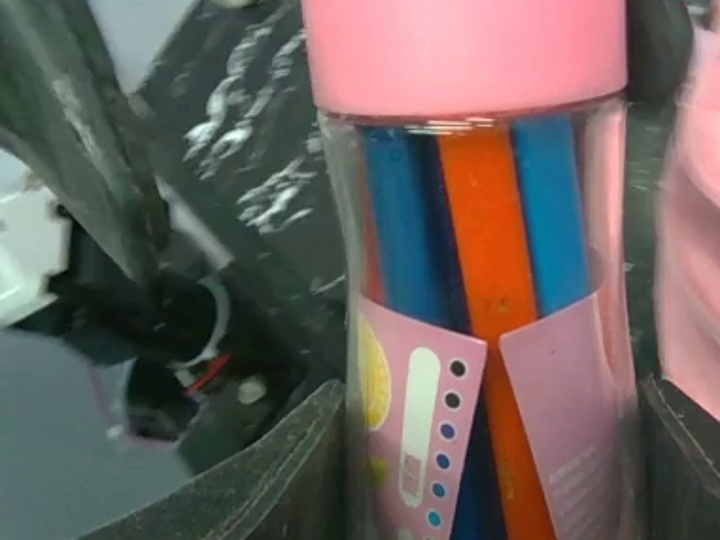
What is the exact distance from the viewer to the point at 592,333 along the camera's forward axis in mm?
108

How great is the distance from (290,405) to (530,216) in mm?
475

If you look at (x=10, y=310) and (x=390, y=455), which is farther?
(x=10, y=310)

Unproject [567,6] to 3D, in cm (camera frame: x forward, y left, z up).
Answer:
(9.4, -2.4, 3.1)

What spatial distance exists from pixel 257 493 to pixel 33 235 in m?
0.437

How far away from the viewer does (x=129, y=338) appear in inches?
21.69

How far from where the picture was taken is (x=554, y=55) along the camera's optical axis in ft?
0.312

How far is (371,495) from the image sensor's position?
4.74 inches

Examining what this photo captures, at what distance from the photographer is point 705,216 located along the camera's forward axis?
0.261 meters

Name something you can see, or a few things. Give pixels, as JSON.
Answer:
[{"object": "clear marker tube", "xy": [488, 376]}]

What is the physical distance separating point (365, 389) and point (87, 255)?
0.420m

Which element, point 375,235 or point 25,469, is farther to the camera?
point 25,469

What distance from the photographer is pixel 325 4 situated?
0.103 meters

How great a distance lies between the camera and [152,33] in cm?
80.2

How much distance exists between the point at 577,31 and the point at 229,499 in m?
0.067

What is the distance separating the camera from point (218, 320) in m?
0.604

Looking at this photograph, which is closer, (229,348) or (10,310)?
(10,310)

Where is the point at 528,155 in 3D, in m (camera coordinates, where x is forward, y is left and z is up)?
(0.098, -0.021, 0.014)
